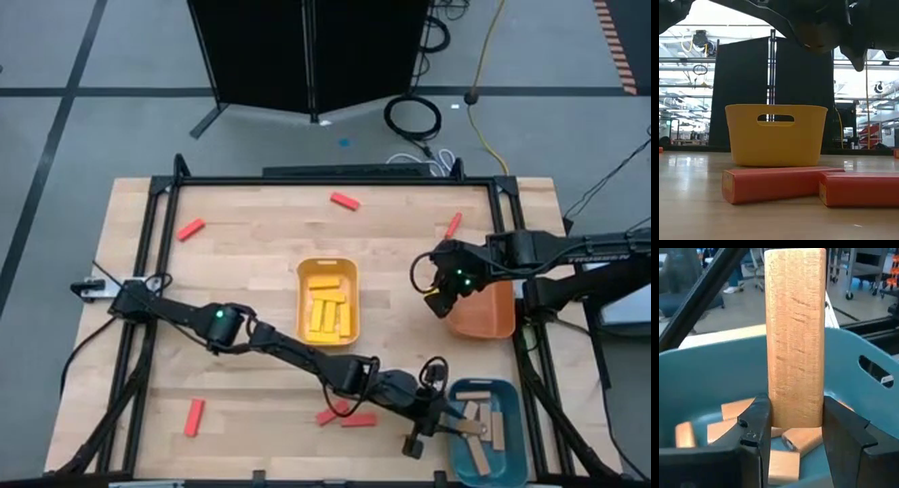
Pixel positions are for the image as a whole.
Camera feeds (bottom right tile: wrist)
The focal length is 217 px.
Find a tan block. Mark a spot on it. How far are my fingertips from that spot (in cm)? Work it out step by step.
Where the fingertips would meet: at (798, 407), depth ≈ 11.0 cm
Tan block: at (794, 335), depth ≈ 8.8 cm
Forward = object depth - fingertip depth = 8.8 - 11.0 = -2.2 cm
Right of the fingertips ≈ -0.3 cm
Down from the fingertips ≈ -3.3 cm
Total distance = sqrt(forward^2 + right^2 + down^2) = sqrt((-2.2)^2 + (-0.3)^2 + (-3.3)^2) = 4.0 cm
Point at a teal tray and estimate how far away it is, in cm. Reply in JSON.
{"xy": [896, 392], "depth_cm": 17.5}
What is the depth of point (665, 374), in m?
0.200
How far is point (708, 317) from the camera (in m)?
2.787
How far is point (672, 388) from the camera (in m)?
0.208
